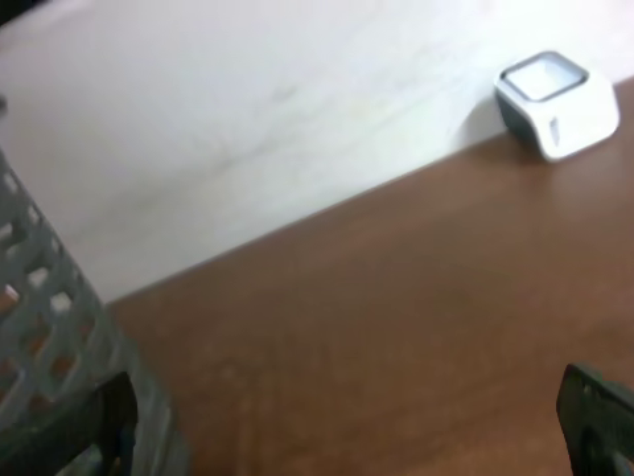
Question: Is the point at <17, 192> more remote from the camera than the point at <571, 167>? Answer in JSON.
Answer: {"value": false}

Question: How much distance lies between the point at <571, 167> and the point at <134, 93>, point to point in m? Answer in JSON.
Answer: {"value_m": 0.543}

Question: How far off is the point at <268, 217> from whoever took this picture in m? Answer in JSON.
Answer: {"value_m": 0.657}

